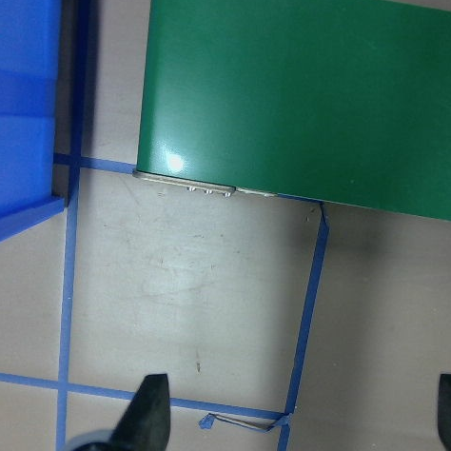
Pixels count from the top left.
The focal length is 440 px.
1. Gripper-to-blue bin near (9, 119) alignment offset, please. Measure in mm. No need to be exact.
Left: 208 millimeters, then up: 117 millimeters
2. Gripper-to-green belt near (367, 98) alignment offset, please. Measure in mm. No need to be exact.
Right: 57 millimeters, then up: 133 millimeters
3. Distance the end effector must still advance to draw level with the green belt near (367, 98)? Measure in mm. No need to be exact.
About 181 millimeters
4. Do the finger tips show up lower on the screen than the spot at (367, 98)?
Yes
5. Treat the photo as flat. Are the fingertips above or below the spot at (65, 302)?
Below
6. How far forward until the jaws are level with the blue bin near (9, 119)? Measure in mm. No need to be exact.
About 178 millimeters
